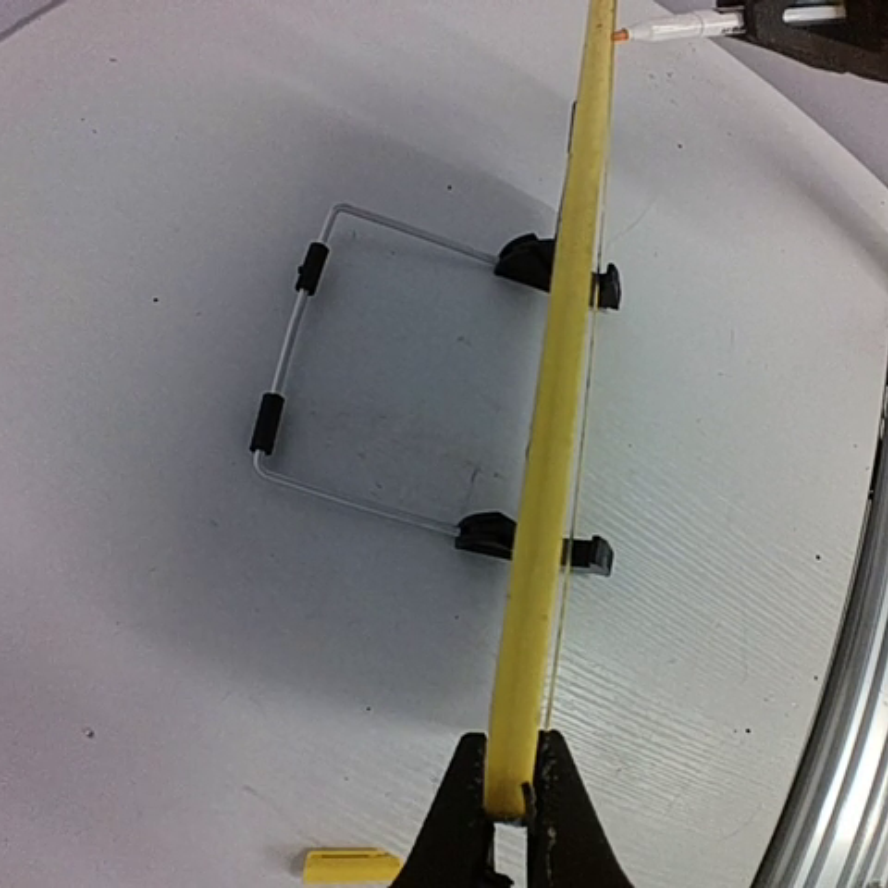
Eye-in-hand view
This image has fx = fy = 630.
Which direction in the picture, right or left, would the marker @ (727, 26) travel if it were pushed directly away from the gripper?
Right
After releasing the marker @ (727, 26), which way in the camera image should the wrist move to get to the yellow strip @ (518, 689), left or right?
Left
